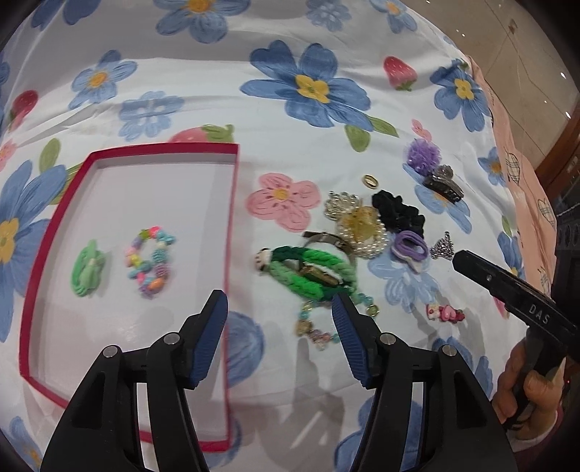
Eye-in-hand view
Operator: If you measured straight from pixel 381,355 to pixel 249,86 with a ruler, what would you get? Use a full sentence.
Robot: The distance of pixel 381,355 from pixel 249,86 is about 16.6 in.
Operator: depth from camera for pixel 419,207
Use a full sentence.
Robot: The distance from the camera to pixel 419,207 is 11.2 in.
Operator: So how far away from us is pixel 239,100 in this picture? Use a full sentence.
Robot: Pixel 239,100 lies at roughly 12.1 in from the camera.
